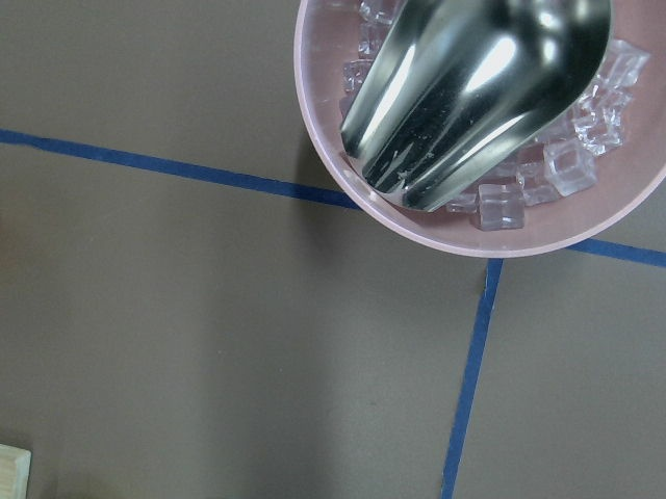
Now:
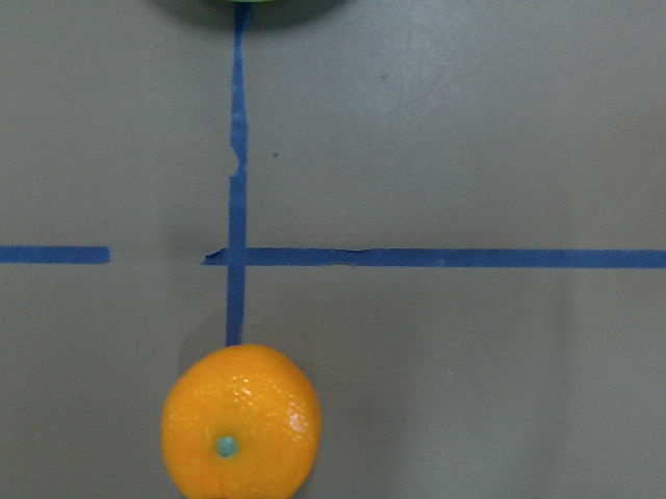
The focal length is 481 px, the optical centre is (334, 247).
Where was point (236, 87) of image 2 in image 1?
out of view
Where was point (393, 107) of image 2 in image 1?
[83, 30]
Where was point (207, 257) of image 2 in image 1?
out of view
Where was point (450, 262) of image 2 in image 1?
[105, 158]
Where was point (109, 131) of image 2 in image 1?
out of view
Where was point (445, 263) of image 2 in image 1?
[102, 158]
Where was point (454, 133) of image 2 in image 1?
[124, 59]
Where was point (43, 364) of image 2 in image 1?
out of view
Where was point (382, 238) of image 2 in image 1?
[60, 131]
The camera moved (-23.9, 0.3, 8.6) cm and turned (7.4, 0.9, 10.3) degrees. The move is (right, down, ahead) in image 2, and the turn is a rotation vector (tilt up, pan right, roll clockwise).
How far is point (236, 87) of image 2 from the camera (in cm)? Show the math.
Match in image 1: out of view, so can't triangulate
Depth: about 27.5 cm
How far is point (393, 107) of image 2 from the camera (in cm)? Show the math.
Match in image 1: (83, 30)
Lens distortion: small
Without the rotation = (83, 30) rotated by (-7.4, -0.9, -10.3) degrees = (56, 146)
Shift in x = 56 - 393 = -337 px
Pixels from centre = 56 - 334 = -278 px
Depth = (focal length * move right - pixels from centre * move ahead) / shift = (481 * (-23.9) - (-278) * 8.6) / (-337) = (-11495.9 - (-2390.8)) / (-337) = -9105.1 / (-337) = 27.0 cm
